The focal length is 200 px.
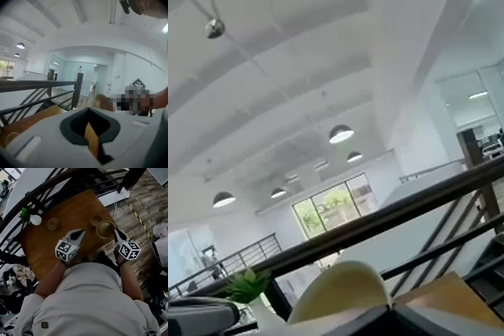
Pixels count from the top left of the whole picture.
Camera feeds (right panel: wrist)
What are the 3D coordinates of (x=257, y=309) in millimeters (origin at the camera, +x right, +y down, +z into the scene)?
(-290, 458, 596)

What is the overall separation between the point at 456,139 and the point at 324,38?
2804 mm

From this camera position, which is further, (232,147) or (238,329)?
(232,147)

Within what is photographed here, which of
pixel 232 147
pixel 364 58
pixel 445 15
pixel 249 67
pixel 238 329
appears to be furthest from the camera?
pixel 232 147

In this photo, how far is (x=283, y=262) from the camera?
0.722 m

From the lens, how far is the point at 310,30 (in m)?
3.101

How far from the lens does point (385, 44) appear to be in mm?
2896

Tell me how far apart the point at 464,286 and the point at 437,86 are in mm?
3409

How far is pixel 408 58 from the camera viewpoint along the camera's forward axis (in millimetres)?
2311

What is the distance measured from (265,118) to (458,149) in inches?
165.78

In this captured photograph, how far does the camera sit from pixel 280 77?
13.022ft

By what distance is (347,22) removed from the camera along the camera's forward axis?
3.153 m

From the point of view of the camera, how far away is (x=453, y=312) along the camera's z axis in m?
0.366

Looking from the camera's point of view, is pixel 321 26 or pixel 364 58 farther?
pixel 364 58

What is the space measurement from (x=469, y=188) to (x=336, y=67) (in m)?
4.279

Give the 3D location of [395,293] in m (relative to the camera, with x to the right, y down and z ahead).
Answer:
(0.625, 1.439, 1.985)

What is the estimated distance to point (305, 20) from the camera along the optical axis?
2.944 meters
